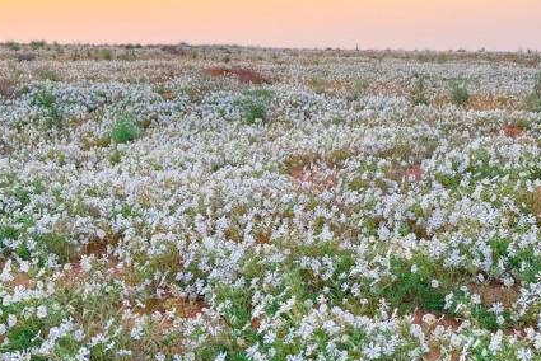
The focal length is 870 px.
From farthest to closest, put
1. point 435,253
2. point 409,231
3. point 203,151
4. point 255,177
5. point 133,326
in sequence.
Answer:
point 203,151 → point 255,177 → point 409,231 → point 435,253 → point 133,326

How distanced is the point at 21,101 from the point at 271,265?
14.5 metres

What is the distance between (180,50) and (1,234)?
52.6 meters

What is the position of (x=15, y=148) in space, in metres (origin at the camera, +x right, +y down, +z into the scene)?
(-4.50, -0.56, 15.79)

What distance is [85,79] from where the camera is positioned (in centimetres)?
2649

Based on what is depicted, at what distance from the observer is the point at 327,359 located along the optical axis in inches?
211

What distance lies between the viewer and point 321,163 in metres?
12.9

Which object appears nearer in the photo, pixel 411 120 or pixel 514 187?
pixel 514 187

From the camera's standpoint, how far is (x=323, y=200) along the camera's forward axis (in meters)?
10.1

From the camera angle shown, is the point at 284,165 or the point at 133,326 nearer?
the point at 133,326

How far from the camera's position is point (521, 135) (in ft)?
53.0

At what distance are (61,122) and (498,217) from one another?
468 inches

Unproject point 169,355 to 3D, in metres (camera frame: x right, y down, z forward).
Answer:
(-0.67, 1.17, 5.78)

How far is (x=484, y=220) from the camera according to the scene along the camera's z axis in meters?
8.88

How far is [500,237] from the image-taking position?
815 cm

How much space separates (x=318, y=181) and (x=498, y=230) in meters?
3.69

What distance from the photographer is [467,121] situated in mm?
17181

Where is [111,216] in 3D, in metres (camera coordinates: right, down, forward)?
(-1.76, 0.41, 9.78)

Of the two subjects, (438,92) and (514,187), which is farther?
(438,92)

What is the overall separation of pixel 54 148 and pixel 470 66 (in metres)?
30.7

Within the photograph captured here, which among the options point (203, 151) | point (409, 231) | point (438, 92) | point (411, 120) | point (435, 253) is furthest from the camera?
point (438, 92)

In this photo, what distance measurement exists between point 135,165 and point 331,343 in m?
8.31

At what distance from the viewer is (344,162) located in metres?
12.8
